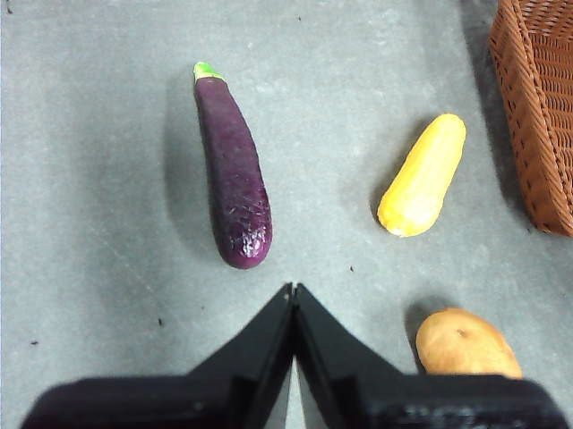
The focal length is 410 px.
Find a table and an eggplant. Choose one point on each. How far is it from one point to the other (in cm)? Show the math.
Table: at (90, 179), depth ≈ 28.9 cm
Eggplant: at (234, 171), depth ≈ 28.4 cm
Gap in the image plane ≈ 10.2 cm
Depth gap = 28.9 - 28.4 = 0.5 cm
Straight-line distance = √(gap in the image plane² + depth gap²) = √(10.2² + 0.5²) = 10.2 cm
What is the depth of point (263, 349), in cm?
8.8
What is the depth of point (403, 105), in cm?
39.3
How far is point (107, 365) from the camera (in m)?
0.256
